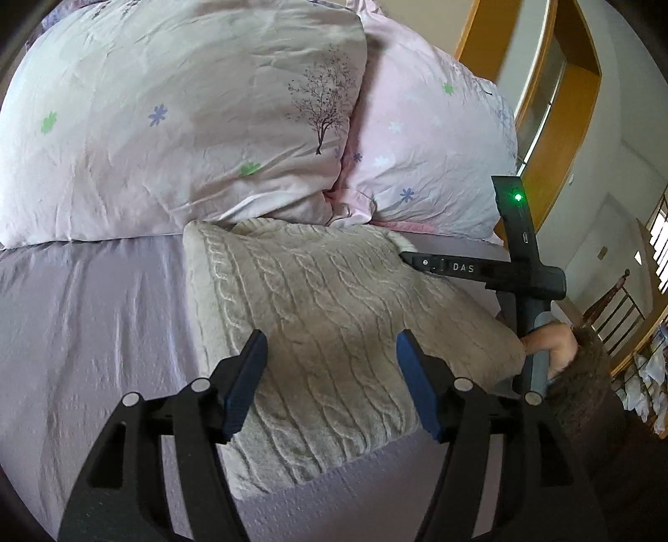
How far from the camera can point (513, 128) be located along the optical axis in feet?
1.314

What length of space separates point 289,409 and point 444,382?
0.067 metres

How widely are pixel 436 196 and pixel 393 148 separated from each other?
113 millimetres

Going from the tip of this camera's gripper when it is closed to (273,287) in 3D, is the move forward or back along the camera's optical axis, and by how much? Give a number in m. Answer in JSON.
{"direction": "forward", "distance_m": 0.024}

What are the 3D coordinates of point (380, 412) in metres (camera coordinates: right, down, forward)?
(0.025, 0.072, 0.117)

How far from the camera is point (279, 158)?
256mm

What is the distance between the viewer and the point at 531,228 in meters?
0.168

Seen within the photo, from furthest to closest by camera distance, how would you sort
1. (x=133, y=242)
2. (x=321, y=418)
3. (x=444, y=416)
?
(x=133, y=242)
(x=321, y=418)
(x=444, y=416)

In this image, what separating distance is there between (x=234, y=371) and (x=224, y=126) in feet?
0.735

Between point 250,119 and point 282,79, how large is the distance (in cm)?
5.8

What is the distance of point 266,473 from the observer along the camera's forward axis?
3.18 inches

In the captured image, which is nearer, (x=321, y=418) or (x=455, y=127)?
(x=321, y=418)

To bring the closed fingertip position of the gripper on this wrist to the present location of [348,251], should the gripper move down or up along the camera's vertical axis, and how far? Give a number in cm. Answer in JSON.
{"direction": "up", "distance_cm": 5.3}

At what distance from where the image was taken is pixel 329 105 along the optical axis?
0.262 m

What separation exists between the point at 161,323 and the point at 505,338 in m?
0.277

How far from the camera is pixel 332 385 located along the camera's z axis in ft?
0.389

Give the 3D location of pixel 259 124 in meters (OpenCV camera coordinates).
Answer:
(-0.073, -0.152, 0.224)

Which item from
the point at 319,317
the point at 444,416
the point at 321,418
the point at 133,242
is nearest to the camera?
the point at 444,416

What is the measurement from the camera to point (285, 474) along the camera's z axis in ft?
0.273

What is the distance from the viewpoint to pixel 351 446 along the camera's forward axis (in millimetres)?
101

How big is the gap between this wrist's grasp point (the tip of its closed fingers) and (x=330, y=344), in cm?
0.4

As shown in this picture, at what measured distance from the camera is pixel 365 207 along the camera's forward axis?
13.88 inches

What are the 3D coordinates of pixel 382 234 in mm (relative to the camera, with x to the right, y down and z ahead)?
(55, -42, 274)

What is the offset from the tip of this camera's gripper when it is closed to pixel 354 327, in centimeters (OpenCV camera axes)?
(1.4, -0.3, 1.7)

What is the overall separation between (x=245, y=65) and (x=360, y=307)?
0.817ft

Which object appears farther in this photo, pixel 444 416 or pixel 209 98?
pixel 209 98

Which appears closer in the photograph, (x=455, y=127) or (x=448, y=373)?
(x=448, y=373)
